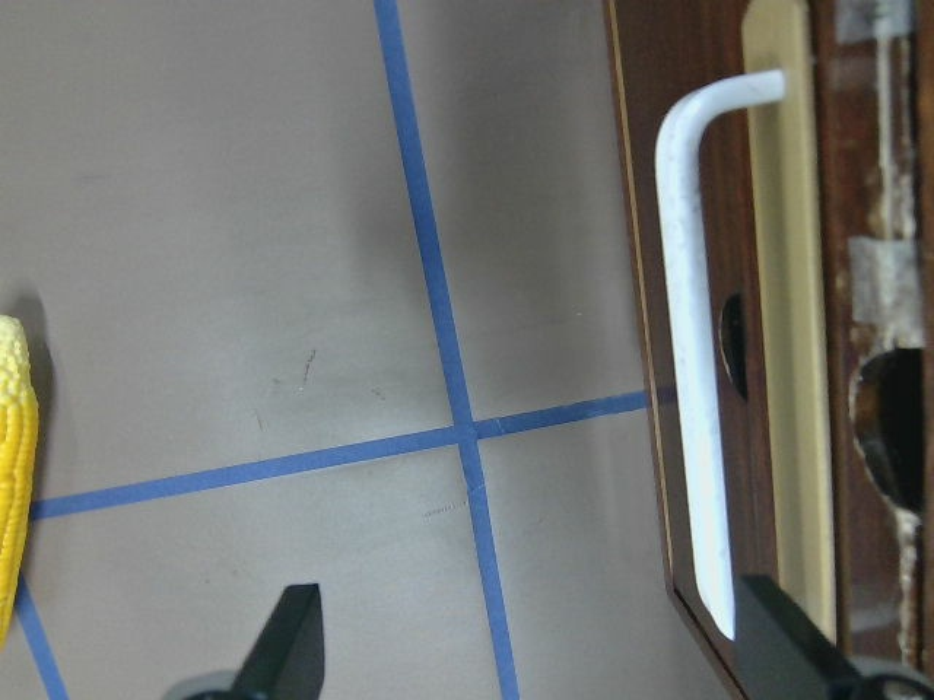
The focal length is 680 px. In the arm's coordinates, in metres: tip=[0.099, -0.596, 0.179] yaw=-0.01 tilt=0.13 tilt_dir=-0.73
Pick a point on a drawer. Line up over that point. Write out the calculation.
Drawer: pixel (727, 219)
Spot straight below the gripper: (459, 391)
Error right in the image ≈ 0.074 m
Error up in the image ≈ 0.086 m
Image right, in the arm's axes = (cos(yaw), sin(yaw)) = (cos(-0.01), sin(-0.01)) = (1.000, -0.010)
Image up, in the arm's axes = (-sin(yaw), cos(yaw)) = (0.010, 1.000)
Move = error right × image right + error up × image up = 0.074 × (1.000, -0.010) + 0.086 × (0.010, 1.000) = (0.075, 0.085) m
Goal = tip + move = (0.099, -0.596) + (0.075, 0.085) = (0.174, -0.511) m
Length of the move = √(0.075² + 0.085²) = 0.113 m
Lined up before the move (within 0.02 m)? 0.113 ≥ 0.02, so no
